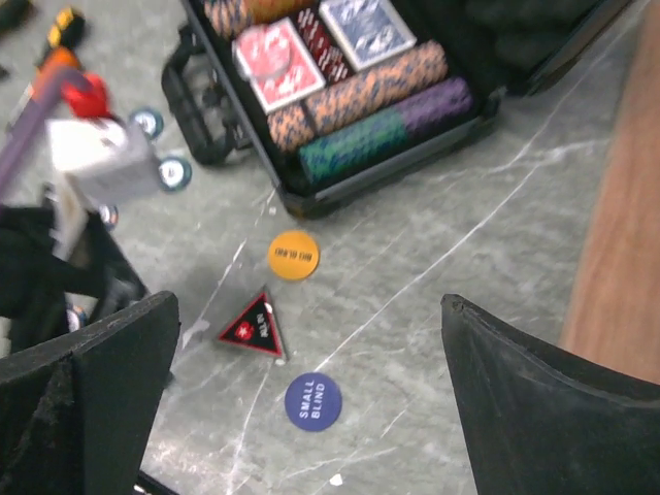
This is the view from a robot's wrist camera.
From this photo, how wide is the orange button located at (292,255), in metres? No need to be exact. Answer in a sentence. From the image, the width of the orange button located at (292,255) is estimated at 0.05 m.
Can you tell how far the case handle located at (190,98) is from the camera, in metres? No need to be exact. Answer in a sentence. The case handle located at (190,98) is at a depth of 0.45 m.
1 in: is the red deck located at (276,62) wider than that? yes
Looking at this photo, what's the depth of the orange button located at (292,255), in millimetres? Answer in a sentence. The orange button located at (292,255) appears at a camera distance of 418 mm.
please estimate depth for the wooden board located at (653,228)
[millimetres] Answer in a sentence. The wooden board located at (653,228) sits 396 mm from the camera.
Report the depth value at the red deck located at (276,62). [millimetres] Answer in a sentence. The depth of the red deck located at (276,62) is 444 mm.
